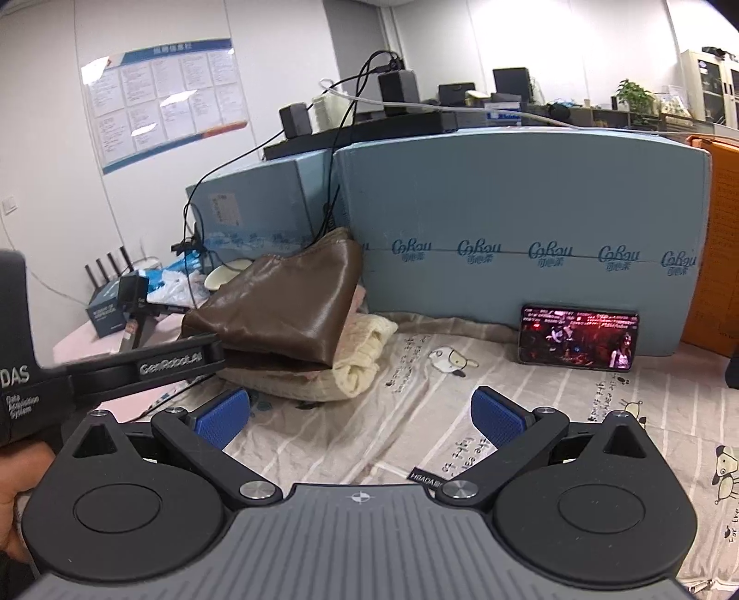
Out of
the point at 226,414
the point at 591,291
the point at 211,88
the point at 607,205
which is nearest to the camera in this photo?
the point at 226,414

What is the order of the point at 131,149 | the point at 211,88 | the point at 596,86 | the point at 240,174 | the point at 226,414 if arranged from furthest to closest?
1. the point at 596,86
2. the point at 211,88
3. the point at 131,149
4. the point at 240,174
5. the point at 226,414

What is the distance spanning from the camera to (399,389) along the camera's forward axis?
0.39 m

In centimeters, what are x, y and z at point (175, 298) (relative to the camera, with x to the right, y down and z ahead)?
(-44.9, -2.1, 76.9)

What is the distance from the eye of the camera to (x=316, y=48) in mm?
2469

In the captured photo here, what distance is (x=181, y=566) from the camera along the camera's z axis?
0.03 meters

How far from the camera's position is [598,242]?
309 millimetres

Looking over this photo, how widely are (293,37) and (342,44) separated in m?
0.67

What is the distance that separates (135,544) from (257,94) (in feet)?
9.23

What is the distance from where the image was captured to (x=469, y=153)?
1.087ft

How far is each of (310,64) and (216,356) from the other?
3.19 meters

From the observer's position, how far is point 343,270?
39.2cm

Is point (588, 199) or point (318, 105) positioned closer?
point (588, 199)

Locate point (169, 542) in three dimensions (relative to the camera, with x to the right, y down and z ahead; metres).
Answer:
(-0.029, 0.036, 0.038)

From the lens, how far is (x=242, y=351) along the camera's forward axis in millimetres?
370

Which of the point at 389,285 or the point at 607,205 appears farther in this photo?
the point at 389,285

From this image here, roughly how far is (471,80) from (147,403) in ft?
13.18

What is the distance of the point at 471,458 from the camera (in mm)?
293

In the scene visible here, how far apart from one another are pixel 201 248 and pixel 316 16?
9.712 feet

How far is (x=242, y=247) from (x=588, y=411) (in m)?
0.67

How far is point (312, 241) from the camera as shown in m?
0.52

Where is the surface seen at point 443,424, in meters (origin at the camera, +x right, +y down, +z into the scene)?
(0.089, 0.122, 0.336)

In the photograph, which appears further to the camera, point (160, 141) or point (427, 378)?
point (160, 141)
